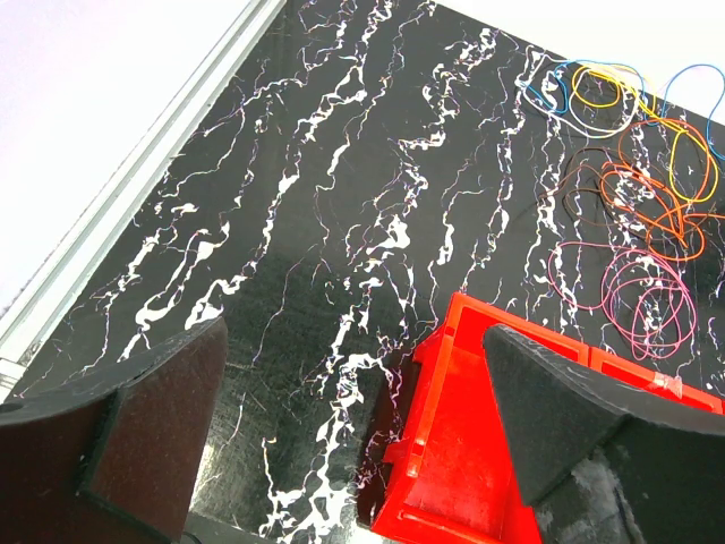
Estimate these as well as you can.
Is the surface at <645, 126> farther from the camera than the surface at <427, 400>, or is it the other way around?

The surface at <645, 126>

Is the surface at <284, 175> farther from the camera than the surface at <440, 332>, or is it the other way around?

The surface at <284, 175>

Is the surface at <370, 112> farther from the camera than the surface at <274, 192>, or is it the other way around?

The surface at <370, 112>

how about the surface at <37, 53>, is it farther than 0.13m from the camera
(yes/no)

Yes

I'd like to know the distance between the surface at <427, 400> and the surface at <274, 192>. Report lengths in metres.

Approx. 0.258m

Find the distance between the surface at <37, 53> and the surface at <645, 126>. Report lengths in metres.

Approx. 0.711m

